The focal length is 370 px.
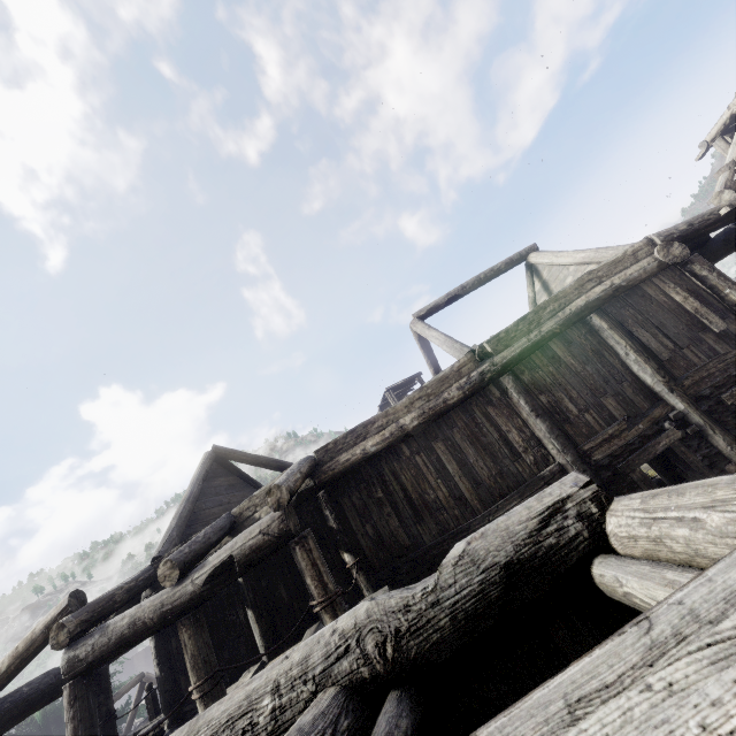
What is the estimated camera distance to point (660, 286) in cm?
796

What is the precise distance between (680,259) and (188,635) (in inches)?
464

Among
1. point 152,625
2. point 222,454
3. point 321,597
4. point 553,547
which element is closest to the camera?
point 553,547

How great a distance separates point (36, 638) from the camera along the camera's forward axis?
21.5ft

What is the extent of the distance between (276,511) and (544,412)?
5.65 metres

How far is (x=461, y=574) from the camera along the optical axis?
2426 millimetres

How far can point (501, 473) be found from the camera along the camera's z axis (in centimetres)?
764

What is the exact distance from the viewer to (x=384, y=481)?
8.06m

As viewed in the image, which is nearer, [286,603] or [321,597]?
[321,597]

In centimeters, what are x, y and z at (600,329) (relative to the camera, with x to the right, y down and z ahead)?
(502, -83, 793)

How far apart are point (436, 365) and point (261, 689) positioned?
1349 cm

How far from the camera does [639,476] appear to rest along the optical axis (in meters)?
7.09

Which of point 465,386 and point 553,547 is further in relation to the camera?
point 465,386

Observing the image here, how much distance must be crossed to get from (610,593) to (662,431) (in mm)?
6855

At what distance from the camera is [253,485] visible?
1556 centimetres

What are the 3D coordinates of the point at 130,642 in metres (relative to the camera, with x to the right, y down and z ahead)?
(-3.88, 4.48, 6.02)

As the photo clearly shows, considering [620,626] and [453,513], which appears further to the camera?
[453,513]

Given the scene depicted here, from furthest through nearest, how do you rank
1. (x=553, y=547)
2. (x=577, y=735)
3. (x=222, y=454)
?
(x=222, y=454) > (x=553, y=547) > (x=577, y=735)

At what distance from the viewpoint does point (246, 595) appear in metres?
7.82

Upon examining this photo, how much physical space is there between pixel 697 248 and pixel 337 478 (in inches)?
441

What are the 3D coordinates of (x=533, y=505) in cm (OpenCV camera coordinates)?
(115, 96, 256)

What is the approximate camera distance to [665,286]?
7930 millimetres

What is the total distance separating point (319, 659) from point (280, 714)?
0.36 m
